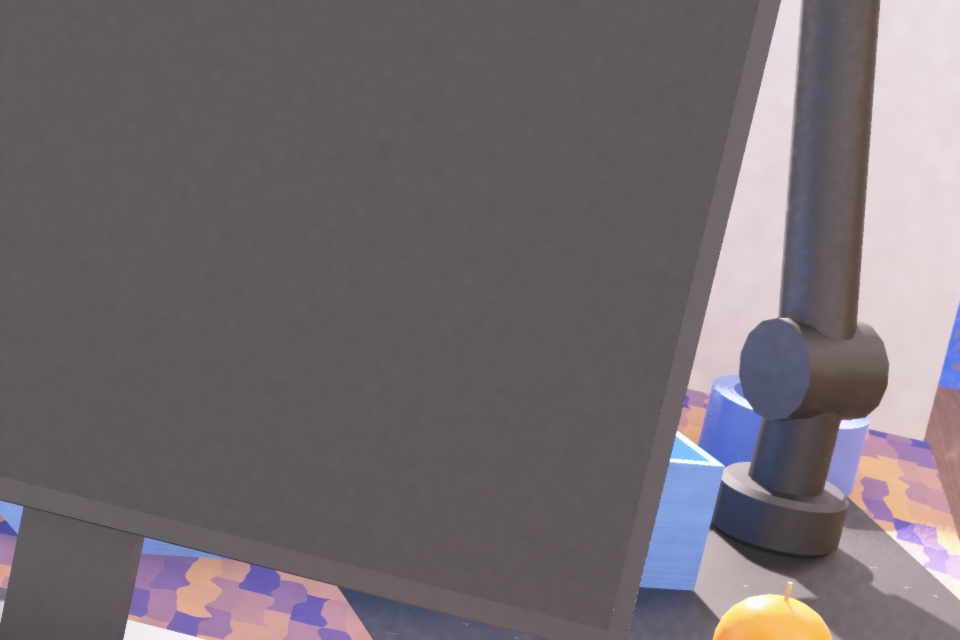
Q1. Say whether the point at (751, 494) sits closer to the lens than the point at (278, 558) does. Format: JSON
A1. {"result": false}

Q2. Camera-to-point at (34, 239) range, in m? Format: JSON
A2. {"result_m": 1.70}

Q3. So how far away from us is the point at (506, 193) in this picture, in m? Format: JSON
A3. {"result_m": 1.67}

Q4. Camera distance of the point at (791, 486), in m? Format: JSON
A4. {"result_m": 2.22}

Q5. Give the depth of the point at (745, 324) relative to the camera. (in m) Format: JSON
A5. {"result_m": 2.65}

